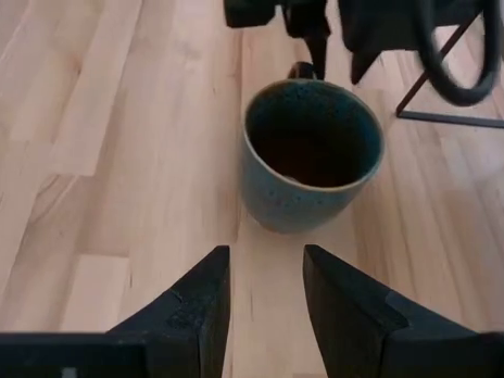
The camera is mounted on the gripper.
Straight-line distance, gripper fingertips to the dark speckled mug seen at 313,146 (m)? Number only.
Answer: 0.223
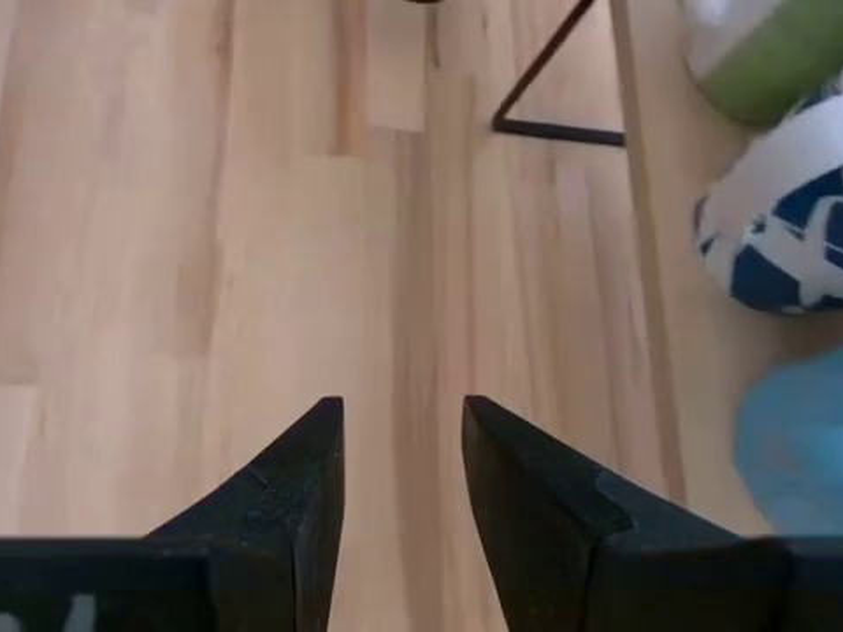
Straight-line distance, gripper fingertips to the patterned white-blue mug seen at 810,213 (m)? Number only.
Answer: 0.155
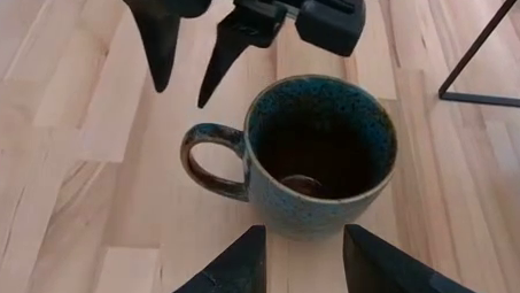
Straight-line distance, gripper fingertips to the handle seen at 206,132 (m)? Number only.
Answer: 0.151
